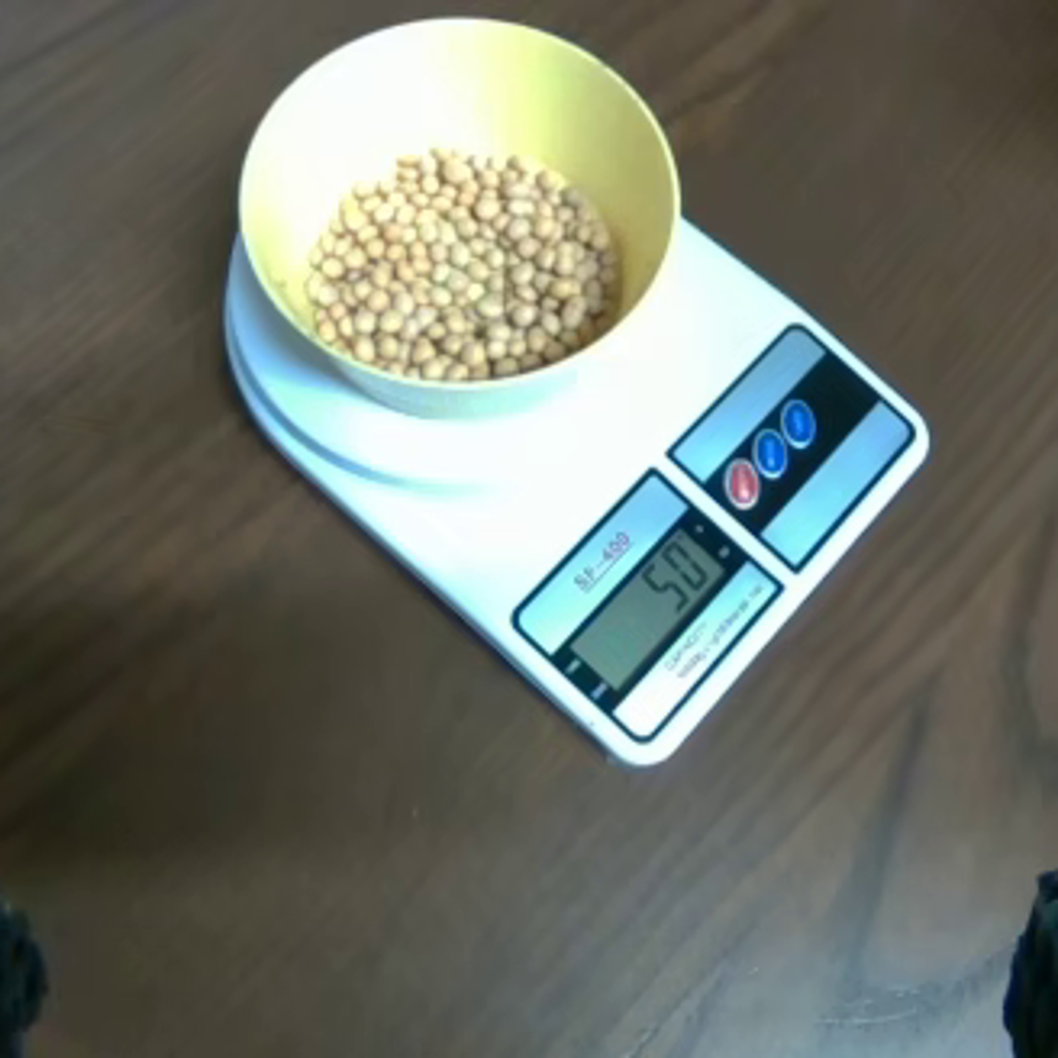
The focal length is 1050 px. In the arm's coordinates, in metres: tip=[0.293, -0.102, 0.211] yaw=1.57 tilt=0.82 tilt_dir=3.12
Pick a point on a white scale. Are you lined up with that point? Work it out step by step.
White scale: pixel (624, 520)
Spot straight below the gripper: (511, 968)
Gap right in the image ≈ 0.032 m
Gap up in the image ≈ 0.129 m
Image right, in the arm's axes = (cos(yaw), sin(yaw)) = (cos(1.57), sin(1.57)) = (0.001, 1.000)
Image up, in the arm's axes = (-sin(yaw), cos(yaw)) = (-1.000, 0.001)
Move = gap right × image right + gap up × image up = 0.032 × (0.001, 1.000) + 0.129 × (-1.000, 0.001) = (-0.129, 0.032) m
New position = tip + move = (0.293, -0.102) + (-0.129, 0.032) = (0.164, -0.070) m
Length of the move = √((-0.129)² + 0.032²) = 0.133 m
Lined up (within 0.02 m)? 0.133 ≥ 0.02, so no
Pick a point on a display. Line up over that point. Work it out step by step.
Display: pixel (672, 582)
Spot straight below the gripper: (511, 968)
Gap right in the image ≈ 0.047 m
Gap up in the image ≈ 0.110 m
Image right, in the arm's axes = (cos(yaw), sin(yaw)) = (cos(1.57), sin(1.57)) = (0.001, 1.000)
Image up, in the arm's axes = (-sin(yaw), cos(yaw)) = (-1.000, 0.001)
Move = gap right × image right + gap up × image up = 0.047 × (0.001, 1.000) + 0.110 × (-1.000, 0.001) = (-0.110, 0.047) m
New position = tip + move = (0.293, -0.102) + (-0.110, 0.047) = (0.183, -0.055) m
Length of the move = √((-0.110)² + 0.047²) = 0.120 m
Lined up before moving (within 0.02 m)? 0.120 ≥ 0.02, so no
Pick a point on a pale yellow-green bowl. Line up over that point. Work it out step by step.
Pale yellow-green bowl: pixel (479, 85)
Spot straight below the gripper: (511, 968)
Gap right in the image ≈ -0.013 m
Gap up in the image ≈ 0.250 m
Image right, in the arm's axes = (cos(yaw), sin(yaw)) = (cos(1.57), sin(1.57)) = (0.001, 1.000)
Image up, in the arm's axes = (-sin(yaw), cos(yaw)) = (-1.000, 0.001)
Move = gap right × image right + gap up × image up = -0.013 × (0.001, 1.000) + 0.250 × (-1.000, 0.001) = (-0.250, -0.013) m
New position = tip + move = (0.293, -0.102) + (-0.250, -0.013) = (0.043, -0.115) m
Length of the move = √((-0.250)² + (-0.013)²) = 0.250 m
Lined up before moving (within 0.02 m)? 0.250 ≥ 0.02, so no
